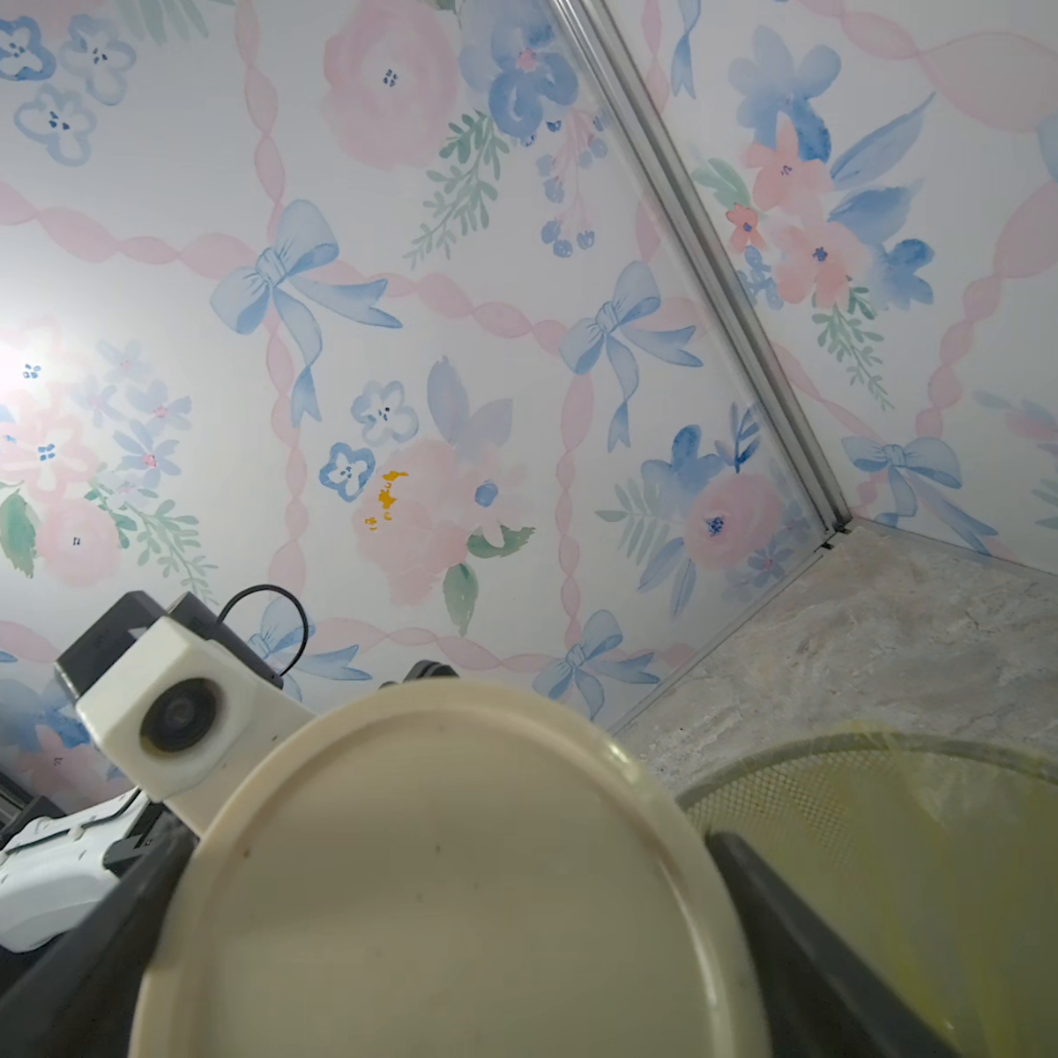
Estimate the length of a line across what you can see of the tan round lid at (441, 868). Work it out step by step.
Real span ≈ 7.4 cm
Endpoints: (187, 868), (714, 868)
Apparent span = 714 - 187 = 527 px
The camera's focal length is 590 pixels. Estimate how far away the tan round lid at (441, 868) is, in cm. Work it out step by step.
Depth = focal length × real span / apparent span = 590 × 7.4 / 527 = 8.3 cm
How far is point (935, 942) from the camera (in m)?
0.278
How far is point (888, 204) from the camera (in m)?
0.491
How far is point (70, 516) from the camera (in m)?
0.610
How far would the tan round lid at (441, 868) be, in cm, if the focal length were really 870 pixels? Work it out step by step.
Depth = focal length × real span / apparent span = 870 × 7.4 / 527 = 12.2 cm
